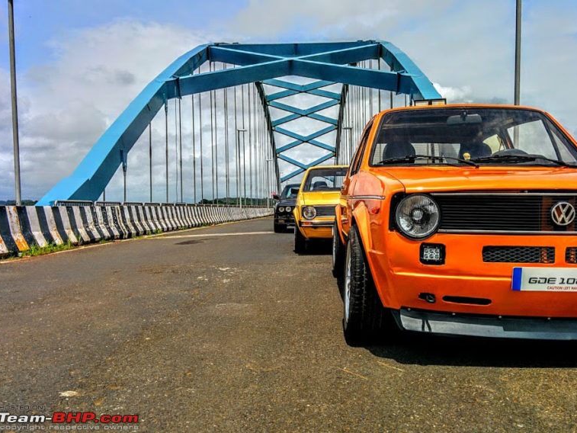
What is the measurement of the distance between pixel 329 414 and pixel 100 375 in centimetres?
123

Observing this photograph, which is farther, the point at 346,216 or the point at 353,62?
the point at 353,62

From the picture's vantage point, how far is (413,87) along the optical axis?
836 inches

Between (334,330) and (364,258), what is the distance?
0.69 meters

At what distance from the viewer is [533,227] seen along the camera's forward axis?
95.8 inches

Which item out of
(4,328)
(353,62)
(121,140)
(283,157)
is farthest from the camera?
(283,157)

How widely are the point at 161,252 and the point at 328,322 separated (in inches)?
218

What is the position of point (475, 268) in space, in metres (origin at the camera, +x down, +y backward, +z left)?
(0.26, -2.41, -0.92)

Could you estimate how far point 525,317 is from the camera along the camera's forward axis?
2.46 meters

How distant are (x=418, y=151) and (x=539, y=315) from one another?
170 cm

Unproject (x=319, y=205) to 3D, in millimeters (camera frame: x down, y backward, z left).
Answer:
(-173, -7633, -488)

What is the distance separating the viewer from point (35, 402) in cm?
217

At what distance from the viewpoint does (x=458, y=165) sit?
322cm

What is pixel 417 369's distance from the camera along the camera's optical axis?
8.38ft

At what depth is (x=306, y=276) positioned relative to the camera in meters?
5.62

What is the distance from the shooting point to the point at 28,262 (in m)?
7.39

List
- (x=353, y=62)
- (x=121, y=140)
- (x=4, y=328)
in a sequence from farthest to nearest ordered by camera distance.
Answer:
(x=353, y=62), (x=121, y=140), (x=4, y=328)

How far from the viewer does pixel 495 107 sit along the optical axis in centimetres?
394

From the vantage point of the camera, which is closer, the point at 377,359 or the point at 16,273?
the point at 377,359

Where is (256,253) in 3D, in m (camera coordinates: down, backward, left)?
(0.62, -8.16, 0.53)

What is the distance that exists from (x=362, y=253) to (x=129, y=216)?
1209 cm

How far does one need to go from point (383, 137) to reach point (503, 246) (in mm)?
1685

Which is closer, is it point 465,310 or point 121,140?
point 465,310
